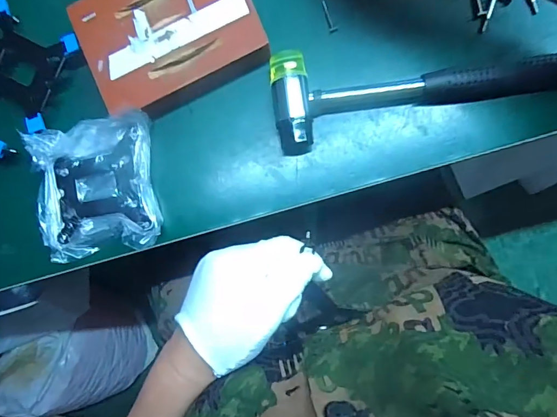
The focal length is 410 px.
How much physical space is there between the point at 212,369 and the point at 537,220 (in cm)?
108.6

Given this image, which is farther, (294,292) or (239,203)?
(239,203)

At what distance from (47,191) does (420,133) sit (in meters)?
0.316

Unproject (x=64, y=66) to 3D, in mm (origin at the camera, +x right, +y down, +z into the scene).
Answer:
(-184, -121, 348)

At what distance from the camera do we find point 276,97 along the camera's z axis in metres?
0.342

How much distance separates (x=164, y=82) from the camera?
1.098 ft

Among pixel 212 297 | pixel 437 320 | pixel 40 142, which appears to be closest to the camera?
pixel 437 320

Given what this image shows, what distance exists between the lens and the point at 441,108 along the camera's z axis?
14.03 inches

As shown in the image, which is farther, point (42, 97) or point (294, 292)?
point (42, 97)

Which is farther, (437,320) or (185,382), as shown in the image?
(185,382)

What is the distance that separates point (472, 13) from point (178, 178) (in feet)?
0.878

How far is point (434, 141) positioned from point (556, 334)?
0.186 meters

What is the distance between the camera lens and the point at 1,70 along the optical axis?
1.139 feet

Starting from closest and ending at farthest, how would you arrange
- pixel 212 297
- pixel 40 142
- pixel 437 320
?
pixel 437 320 < pixel 212 297 < pixel 40 142

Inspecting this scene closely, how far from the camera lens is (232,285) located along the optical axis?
28.5cm

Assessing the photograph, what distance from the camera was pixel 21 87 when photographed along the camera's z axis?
1.136 ft

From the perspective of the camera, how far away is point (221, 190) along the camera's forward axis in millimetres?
365

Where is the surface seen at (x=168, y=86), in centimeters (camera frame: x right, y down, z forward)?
(-9.0, -9.7, 33.4)

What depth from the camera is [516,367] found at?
210 millimetres

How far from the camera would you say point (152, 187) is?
0.357m

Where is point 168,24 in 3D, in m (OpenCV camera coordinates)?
(-0.089, -0.145, 0.336)

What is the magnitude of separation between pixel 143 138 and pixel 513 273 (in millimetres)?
1063

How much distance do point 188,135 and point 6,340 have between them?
0.599 meters
